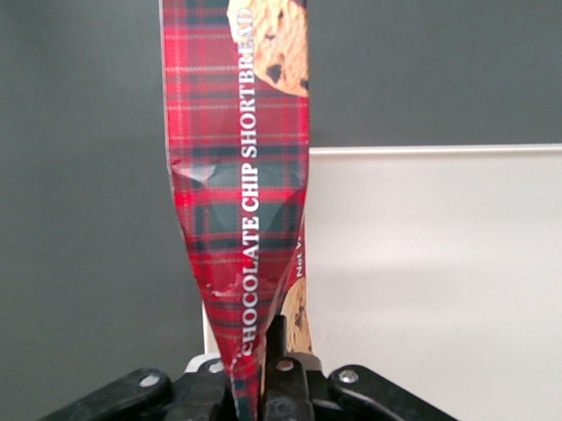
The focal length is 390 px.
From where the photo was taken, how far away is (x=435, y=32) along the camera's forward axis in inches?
10.92

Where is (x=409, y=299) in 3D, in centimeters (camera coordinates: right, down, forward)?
(10.1, 7.0, 30.1)

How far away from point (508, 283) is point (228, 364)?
27.5 cm

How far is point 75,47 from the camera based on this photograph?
10.52 inches

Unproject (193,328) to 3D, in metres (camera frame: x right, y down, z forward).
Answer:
(-0.068, 0.092, 0.302)

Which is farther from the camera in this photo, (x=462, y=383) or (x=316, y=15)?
(x=462, y=383)

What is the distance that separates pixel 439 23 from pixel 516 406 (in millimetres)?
311

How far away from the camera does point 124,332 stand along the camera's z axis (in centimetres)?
30.1

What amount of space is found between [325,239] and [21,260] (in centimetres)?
22.7

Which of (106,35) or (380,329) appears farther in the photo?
(380,329)

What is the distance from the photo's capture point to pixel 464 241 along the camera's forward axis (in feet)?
0.979

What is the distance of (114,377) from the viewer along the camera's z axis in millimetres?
306

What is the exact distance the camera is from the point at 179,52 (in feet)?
0.340

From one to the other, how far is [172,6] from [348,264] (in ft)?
0.756

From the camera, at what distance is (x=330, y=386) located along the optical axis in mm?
107

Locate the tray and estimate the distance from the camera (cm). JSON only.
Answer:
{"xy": [463, 292], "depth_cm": 30.2}

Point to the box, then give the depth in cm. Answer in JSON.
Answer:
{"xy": [243, 171], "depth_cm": 10.6}

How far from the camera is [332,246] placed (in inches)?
11.58
